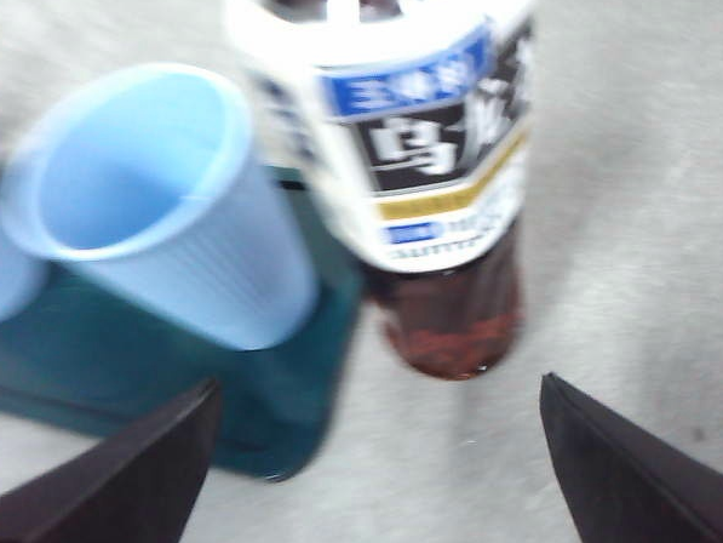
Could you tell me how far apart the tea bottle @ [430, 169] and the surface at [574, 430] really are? 2.4 inches
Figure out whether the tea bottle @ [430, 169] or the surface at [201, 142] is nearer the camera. the tea bottle @ [430, 169]
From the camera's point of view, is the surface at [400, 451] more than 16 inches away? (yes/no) no
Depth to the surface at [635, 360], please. 8.9 inches
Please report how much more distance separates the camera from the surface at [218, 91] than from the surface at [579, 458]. 3.7 inches
